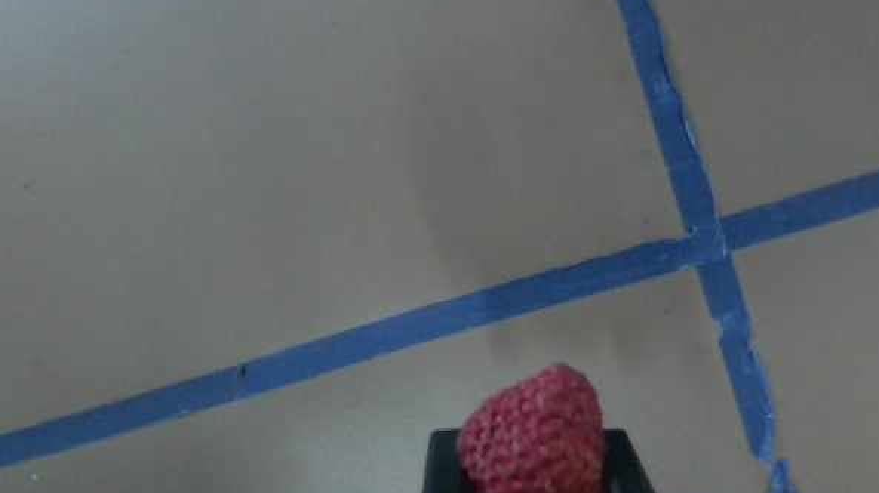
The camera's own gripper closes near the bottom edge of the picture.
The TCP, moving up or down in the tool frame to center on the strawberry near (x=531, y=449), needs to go 1.5 centimeters up.
